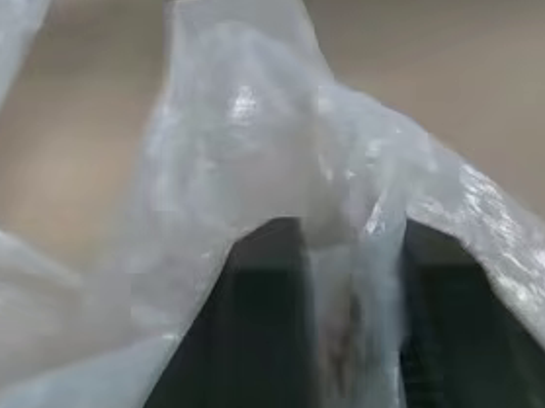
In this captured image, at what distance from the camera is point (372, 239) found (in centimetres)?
8.8

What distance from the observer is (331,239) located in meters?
0.093

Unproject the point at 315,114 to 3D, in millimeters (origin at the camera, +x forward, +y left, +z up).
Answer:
(110, -6, 13)

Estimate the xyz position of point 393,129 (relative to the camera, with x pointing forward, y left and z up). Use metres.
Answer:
(0.106, -0.016, 0.010)

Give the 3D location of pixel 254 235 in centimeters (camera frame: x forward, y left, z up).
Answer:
(8.5, 0.2, -0.3)

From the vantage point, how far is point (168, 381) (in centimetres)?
6.8

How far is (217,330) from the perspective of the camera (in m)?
0.070

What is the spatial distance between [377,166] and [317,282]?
0.021m

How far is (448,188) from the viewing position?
0.336 ft

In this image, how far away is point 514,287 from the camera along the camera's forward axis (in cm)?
9.9

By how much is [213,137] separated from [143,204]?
0.015m

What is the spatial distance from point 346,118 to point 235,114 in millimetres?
18

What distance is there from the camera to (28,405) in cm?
8.8

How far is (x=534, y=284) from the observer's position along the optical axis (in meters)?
0.103

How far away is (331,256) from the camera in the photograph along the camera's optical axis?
0.089 m
